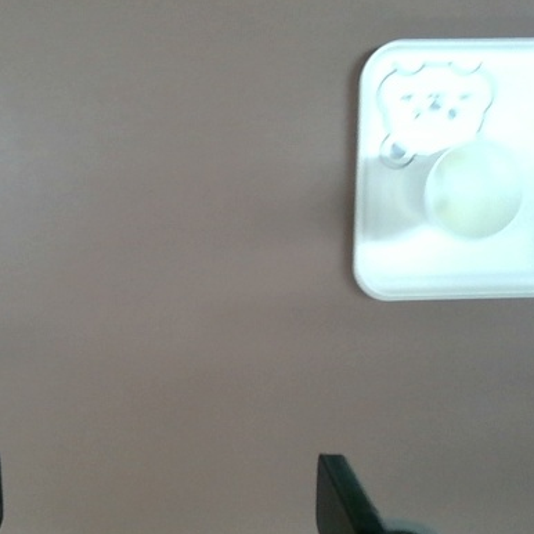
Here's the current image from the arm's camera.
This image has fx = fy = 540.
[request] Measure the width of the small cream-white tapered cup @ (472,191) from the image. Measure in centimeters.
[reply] Close to 8.6 centimeters.
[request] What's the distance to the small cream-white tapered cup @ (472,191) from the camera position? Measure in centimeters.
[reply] 47.3 centimeters.
